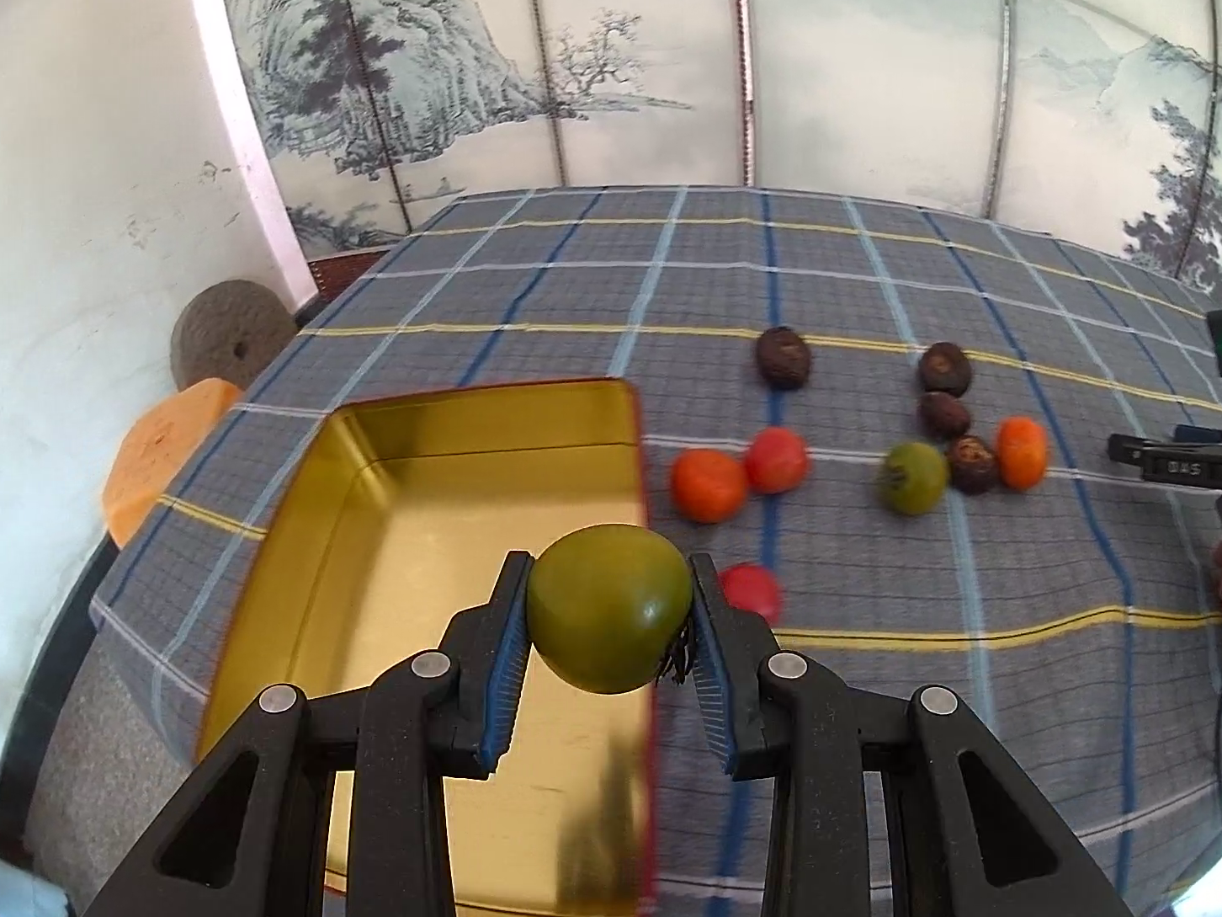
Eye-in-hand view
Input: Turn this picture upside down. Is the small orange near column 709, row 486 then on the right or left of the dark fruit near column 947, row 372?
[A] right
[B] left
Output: [A] right
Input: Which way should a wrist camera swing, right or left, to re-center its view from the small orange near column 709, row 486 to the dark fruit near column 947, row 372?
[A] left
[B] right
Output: [B] right
